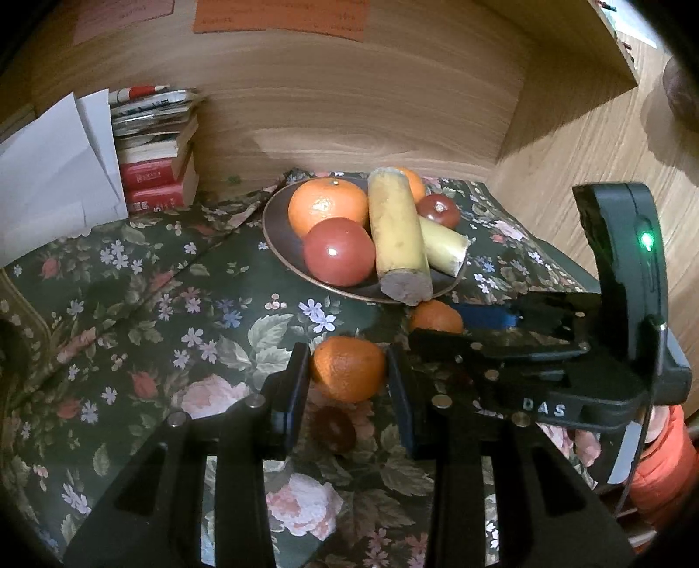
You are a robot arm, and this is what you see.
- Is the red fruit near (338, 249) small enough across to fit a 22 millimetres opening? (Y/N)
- N.
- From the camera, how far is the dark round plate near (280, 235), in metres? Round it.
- 0.21 metres.
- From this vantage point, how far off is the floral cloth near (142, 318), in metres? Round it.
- 0.15 metres.
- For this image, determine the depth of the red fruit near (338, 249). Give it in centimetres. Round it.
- 16 centimetres.
